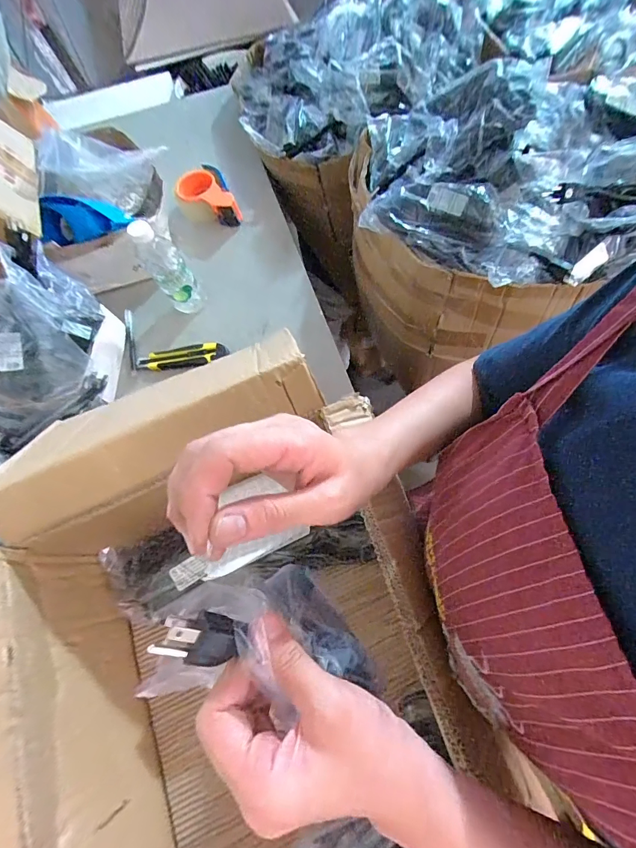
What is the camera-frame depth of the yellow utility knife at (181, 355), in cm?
65.7
